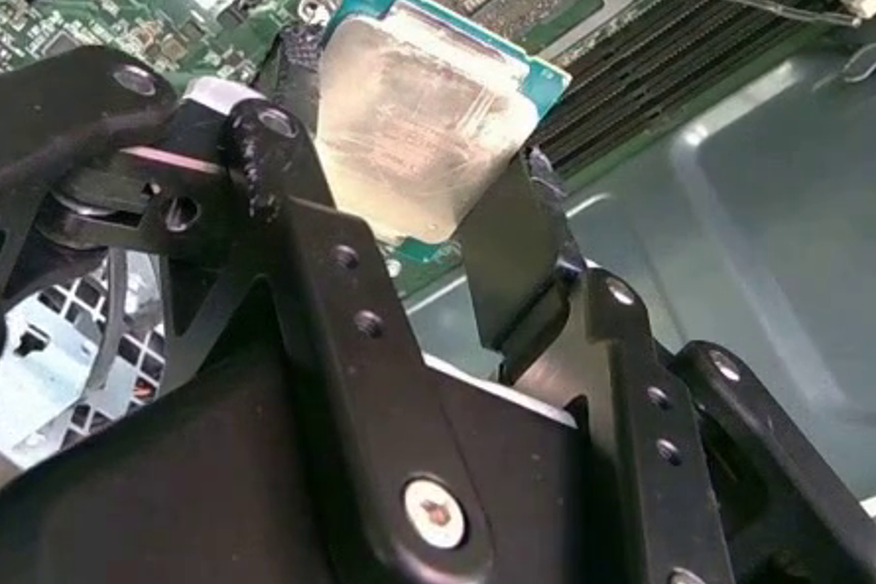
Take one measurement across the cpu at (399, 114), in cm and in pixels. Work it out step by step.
Physical size ≈ 4.1 cm
Endpoints: (318, 69), (501, 170)
Size in the image = √((501 − 318)² + (170 − 69)²) = 209 px
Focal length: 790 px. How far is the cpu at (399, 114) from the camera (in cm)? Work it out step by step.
Depth = focal length × physical size ÷ size in the image = 790 × 4.1 ÷ 209 = 15.5 cm
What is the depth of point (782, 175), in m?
0.24
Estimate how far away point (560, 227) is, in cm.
13.5
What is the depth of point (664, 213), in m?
0.26
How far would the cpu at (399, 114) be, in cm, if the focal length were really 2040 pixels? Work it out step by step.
Depth = focal length × physical size ÷ size in the image = 2040 × 4.1 ÷ 209 = 40.0 cm
